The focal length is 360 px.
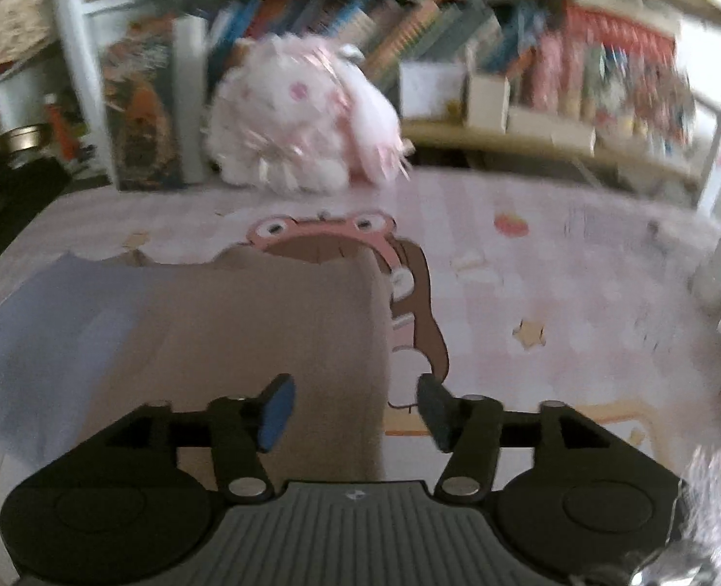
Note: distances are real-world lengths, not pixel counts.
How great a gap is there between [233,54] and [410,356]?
45.7 cm

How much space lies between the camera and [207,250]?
0.327 m

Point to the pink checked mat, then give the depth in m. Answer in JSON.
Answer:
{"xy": [536, 283], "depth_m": 0.276}

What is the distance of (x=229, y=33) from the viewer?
38.5cm

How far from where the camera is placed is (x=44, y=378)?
6.79 inches

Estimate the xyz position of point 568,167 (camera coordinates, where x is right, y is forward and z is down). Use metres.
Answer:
(0.276, 0.404, -0.166)

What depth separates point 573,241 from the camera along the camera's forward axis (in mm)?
314

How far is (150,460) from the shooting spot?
0.057 meters

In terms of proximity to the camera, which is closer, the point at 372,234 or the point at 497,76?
the point at 372,234

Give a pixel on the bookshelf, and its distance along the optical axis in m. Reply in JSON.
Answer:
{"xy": [584, 69], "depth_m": 0.346}

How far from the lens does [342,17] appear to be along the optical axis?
363 mm

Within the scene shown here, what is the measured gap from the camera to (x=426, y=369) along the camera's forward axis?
0.743 ft

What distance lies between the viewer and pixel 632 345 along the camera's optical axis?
22.3cm

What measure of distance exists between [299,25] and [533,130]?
33.2 centimetres

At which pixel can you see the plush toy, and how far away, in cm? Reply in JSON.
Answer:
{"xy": [302, 122], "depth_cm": 32.8}

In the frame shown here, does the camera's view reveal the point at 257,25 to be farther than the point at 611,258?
Yes

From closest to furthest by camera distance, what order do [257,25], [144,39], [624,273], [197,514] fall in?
[197,514], [624,273], [144,39], [257,25]

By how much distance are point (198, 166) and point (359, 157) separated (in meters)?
0.214

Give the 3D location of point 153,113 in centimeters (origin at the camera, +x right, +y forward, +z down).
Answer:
(-26.0, 36.3, -22.8)

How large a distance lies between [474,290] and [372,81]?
321 mm
